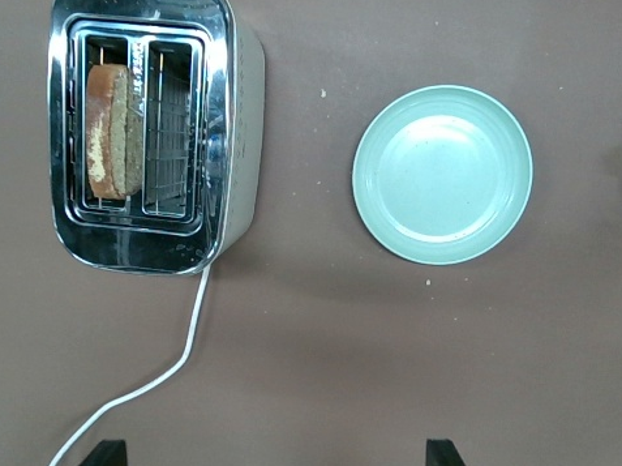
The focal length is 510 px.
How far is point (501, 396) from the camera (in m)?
0.64
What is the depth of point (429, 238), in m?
0.59
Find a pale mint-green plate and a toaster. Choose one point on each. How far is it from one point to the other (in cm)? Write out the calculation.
Pale mint-green plate: at (444, 161), depth ≈ 57.4 cm
Toaster: at (151, 18), depth ≈ 39.0 cm
Difference across the image ≈ 28.5 cm
Depth difference = 57.4 - 39.0 = 18.4 cm
Straight-line distance = √(difference across the image² + depth difference²) = √(28.5² + 18.4²) = 33.9 cm
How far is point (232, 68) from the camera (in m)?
0.41
